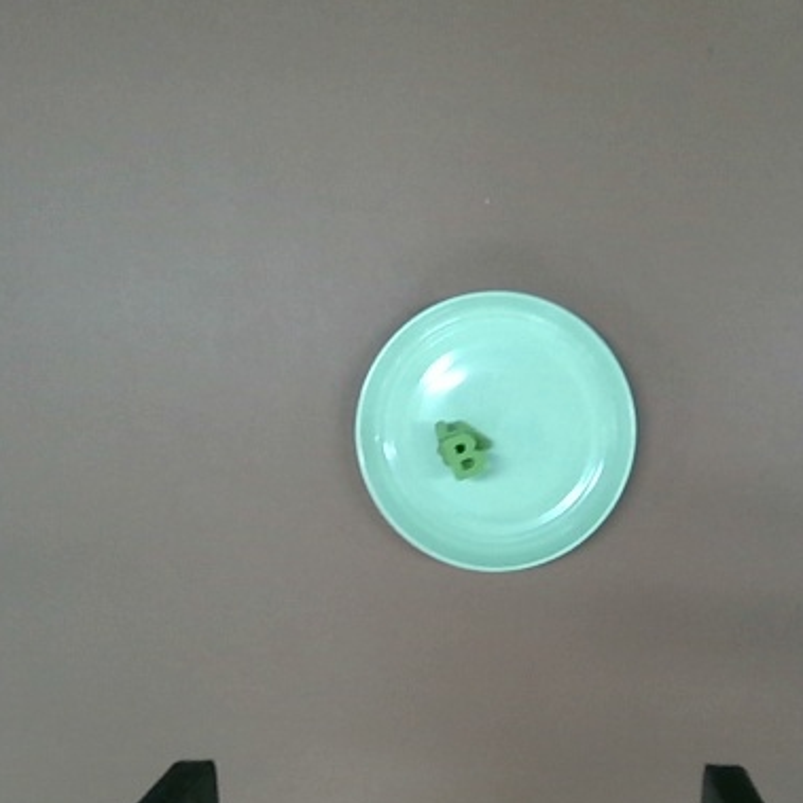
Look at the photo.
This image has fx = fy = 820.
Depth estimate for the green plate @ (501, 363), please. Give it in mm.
about 602 millimetres

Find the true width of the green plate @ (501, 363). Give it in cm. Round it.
about 20 centimetres

